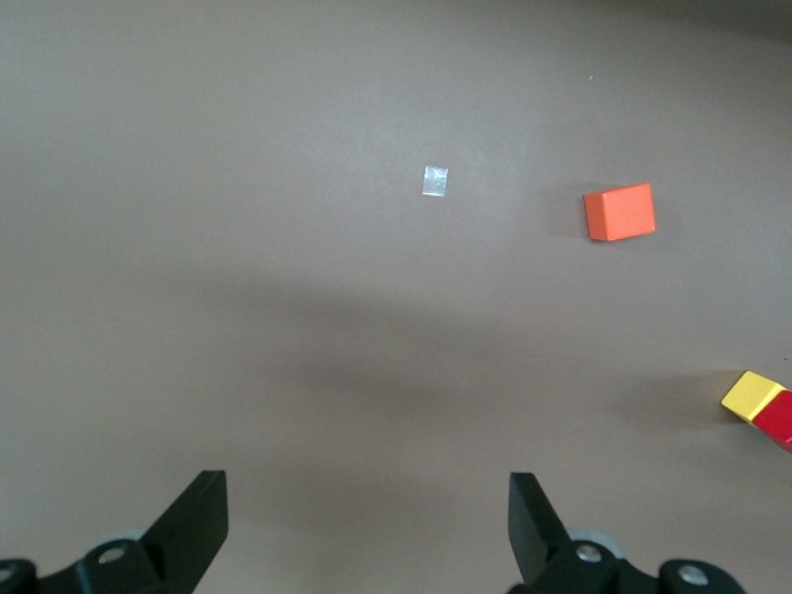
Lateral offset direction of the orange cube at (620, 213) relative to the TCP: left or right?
right
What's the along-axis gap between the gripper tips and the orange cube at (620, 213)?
about 0.329m
